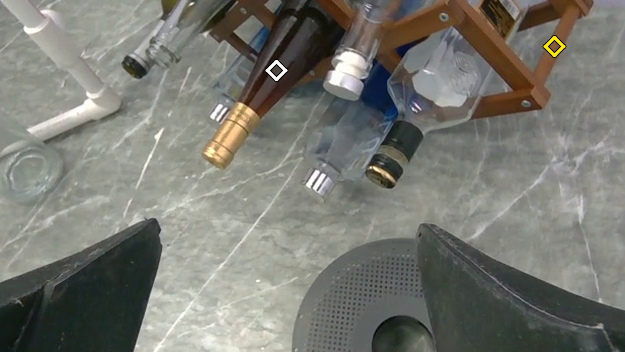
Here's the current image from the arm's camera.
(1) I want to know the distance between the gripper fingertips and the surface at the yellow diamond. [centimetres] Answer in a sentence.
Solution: The distance from the fingertips to the surface at the yellow diamond is 34.7 cm.
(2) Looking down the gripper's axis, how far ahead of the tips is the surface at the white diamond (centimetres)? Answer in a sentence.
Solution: The along-axis distance from the fingertips to the surface at the white diamond works out to 28.0 cm.
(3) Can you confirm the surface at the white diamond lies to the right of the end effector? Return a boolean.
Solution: false
